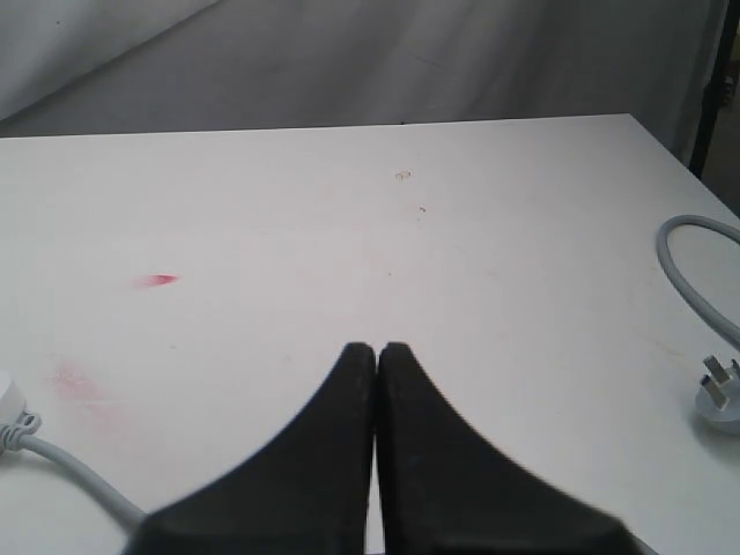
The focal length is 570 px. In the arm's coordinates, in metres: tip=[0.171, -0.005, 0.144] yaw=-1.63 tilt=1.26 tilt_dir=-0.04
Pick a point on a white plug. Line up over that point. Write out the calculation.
White plug: at (719, 394)
Where the gripper would land: below the image
Gap right in the image ≈ 0.171 m
Gap up in the image ≈ 0.111 m
Image right, in the arm's axes = (cos(yaw), sin(yaw)) = (cos(-1.63), sin(-1.63)) = (-0.059, -0.998)
Image up, in the arm's axes = (-sin(yaw), cos(yaw)) = (0.998, -0.059)
Move = gap right * image right + gap up * image up = 0.171 * (-0.059, -0.998) + 0.111 * (0.998, -0.059) = (0.101, -0.177) m
Target = tip + move = (0.171, -0.005) + (0.101, -0.177) = (0.272, -0.182) m
Distance to move = sqrt(0.101^2 + (-0.177)^2) = 0.204 m
Lined up already (within 0.02 m)? 0.204 >= 0.02, so no
